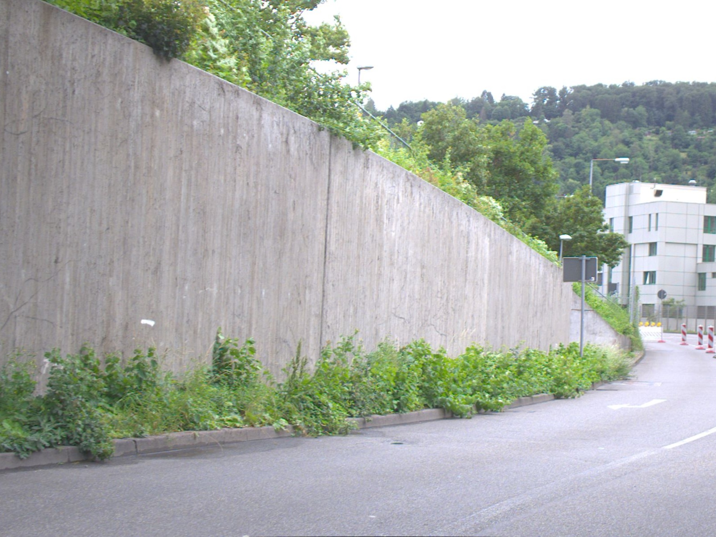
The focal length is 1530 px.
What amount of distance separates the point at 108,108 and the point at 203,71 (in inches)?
75.9

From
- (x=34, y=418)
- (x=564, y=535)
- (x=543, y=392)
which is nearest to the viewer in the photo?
(x=564, y=535)

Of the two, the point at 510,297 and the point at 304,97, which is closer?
the point at 304,97

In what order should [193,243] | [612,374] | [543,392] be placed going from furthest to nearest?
[612,374] → [543,392] → [193,243]

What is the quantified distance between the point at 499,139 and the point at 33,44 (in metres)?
38.1

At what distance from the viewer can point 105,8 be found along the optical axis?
50.3 ft

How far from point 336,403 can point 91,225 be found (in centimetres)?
351

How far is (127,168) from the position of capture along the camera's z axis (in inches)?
600

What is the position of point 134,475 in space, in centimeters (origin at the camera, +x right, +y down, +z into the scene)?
(-168, 154, 1152)

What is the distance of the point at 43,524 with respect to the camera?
29.3 feet

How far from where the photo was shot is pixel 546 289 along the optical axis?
3562 centimetres

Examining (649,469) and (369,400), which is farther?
(369,400)

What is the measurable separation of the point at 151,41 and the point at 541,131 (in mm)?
46367

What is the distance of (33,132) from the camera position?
544 inches

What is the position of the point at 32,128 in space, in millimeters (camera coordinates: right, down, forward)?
(-2922, -1250, 13788)

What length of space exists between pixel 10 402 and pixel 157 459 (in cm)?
144

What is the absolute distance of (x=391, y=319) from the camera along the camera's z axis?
73.5ft

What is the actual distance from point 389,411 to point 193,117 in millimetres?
4369

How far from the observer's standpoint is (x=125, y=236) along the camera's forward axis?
1526 cm

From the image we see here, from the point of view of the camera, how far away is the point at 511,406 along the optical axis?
22.2m

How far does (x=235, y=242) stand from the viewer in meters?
17.3

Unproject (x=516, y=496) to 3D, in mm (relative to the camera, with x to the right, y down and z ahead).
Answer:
(1135, 1615, 10959)
